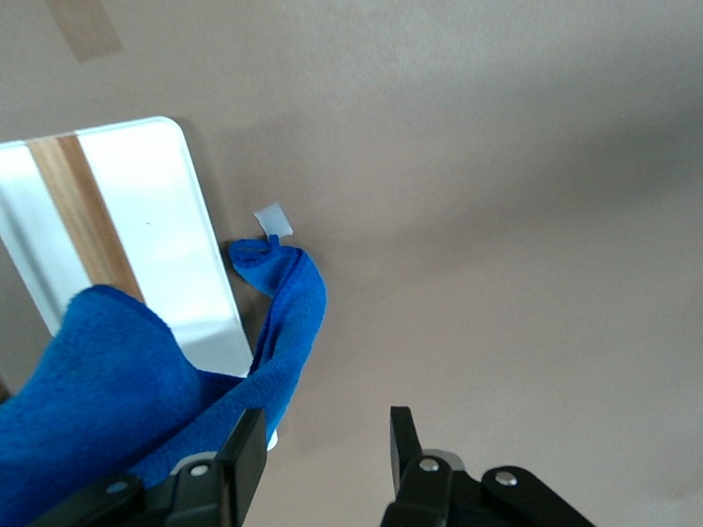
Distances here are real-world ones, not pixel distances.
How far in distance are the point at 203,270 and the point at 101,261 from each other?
11.4 centimetres

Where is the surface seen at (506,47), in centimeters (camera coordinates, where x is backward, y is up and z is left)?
(-27.5, 14.4, -9.9)

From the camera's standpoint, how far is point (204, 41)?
0.749ft

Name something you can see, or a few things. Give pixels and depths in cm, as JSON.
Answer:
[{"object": "towel", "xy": [122, 374], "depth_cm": 15.2}, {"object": "plate", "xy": [155, 220], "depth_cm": 25.0}, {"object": "dowel", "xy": [77, 210], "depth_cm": 14.2}]

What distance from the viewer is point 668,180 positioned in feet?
1.141

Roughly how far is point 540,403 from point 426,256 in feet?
0.653

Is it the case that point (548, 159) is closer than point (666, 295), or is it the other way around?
point (548, 159)

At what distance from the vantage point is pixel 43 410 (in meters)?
0.134

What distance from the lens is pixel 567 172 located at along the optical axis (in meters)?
0.319

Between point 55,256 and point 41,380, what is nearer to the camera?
point 41,380

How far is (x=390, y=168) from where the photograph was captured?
0.919 ft

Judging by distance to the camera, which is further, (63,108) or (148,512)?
(63,108)

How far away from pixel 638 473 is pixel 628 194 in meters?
0.334

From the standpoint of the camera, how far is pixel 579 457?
0.435m

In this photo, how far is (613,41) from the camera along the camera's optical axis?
294mm

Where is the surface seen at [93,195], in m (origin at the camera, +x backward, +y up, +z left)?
(-0.145, 0.025, 0.089)

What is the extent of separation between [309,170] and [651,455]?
0.492 meters

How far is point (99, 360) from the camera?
0.478 feet
